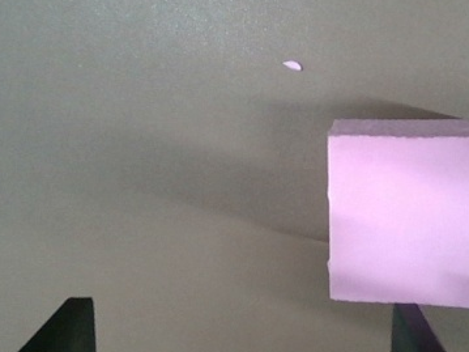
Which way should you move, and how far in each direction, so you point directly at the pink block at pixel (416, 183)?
Right 59 millimeters / up 44 millimeters
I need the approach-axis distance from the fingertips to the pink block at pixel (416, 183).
17 millimeters
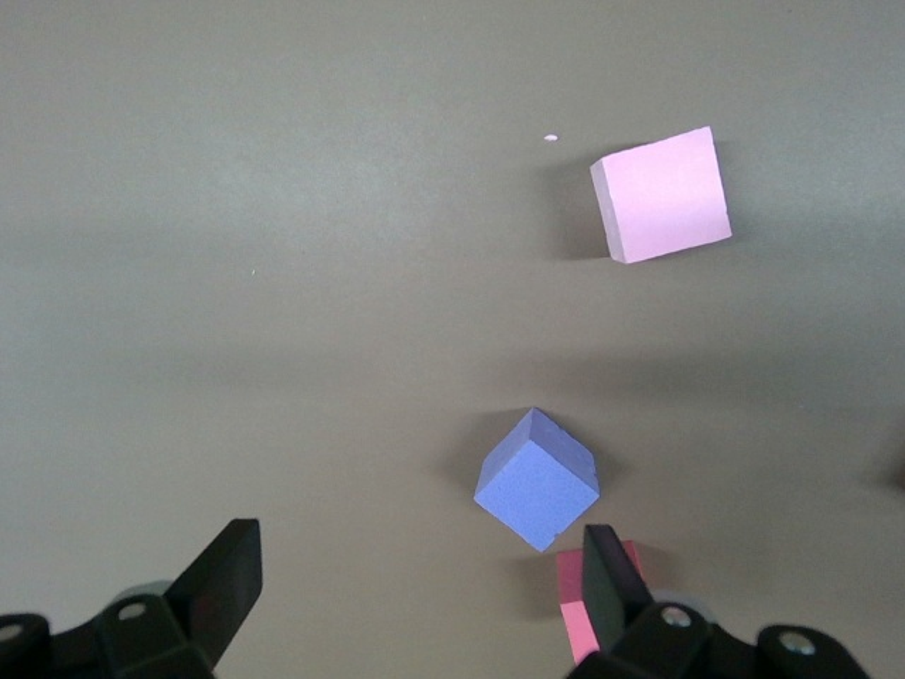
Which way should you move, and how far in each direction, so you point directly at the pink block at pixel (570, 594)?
Right 90 millimeters / down 132 millimeters
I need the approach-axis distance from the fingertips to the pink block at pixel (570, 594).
209 millimeters
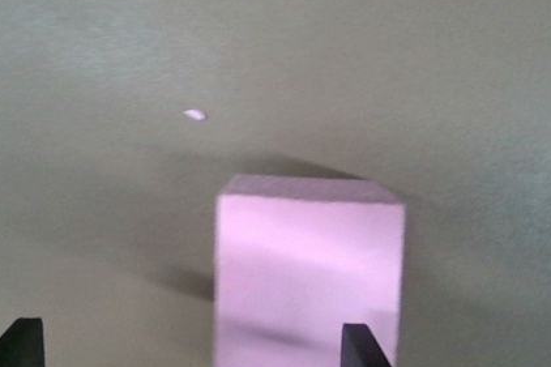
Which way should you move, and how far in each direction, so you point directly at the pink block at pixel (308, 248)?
Right 37 millimeters / up 33 millimeters
